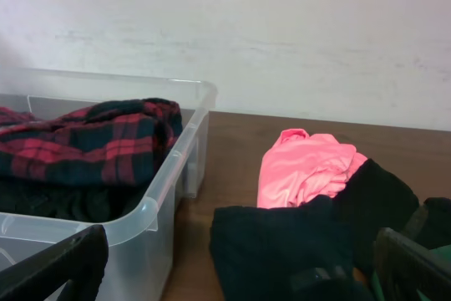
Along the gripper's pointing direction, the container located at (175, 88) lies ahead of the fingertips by 11.8 in.
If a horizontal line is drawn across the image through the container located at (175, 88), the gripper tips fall below it.
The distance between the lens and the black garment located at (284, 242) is 9.9 in.
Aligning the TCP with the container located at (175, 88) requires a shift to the left.
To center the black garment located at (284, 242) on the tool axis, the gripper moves 1.6 in to the right and 4.4 in down.
